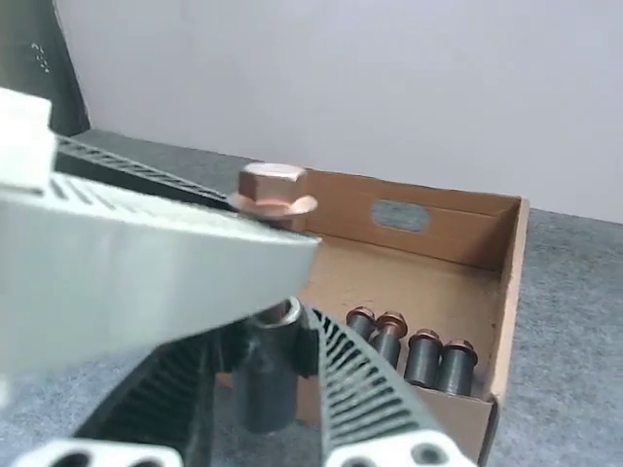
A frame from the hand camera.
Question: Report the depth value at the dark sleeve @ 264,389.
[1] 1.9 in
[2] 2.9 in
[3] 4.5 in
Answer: 3

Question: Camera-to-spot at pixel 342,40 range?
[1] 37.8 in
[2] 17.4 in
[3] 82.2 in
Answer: 2

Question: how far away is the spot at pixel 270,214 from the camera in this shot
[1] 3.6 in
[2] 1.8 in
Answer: 1

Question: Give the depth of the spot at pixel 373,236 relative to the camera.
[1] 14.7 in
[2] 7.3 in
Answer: 1

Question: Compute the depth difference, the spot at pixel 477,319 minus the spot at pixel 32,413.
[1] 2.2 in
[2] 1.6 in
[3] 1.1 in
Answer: 2

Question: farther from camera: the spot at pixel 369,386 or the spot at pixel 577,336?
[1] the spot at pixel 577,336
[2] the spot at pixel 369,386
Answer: 1

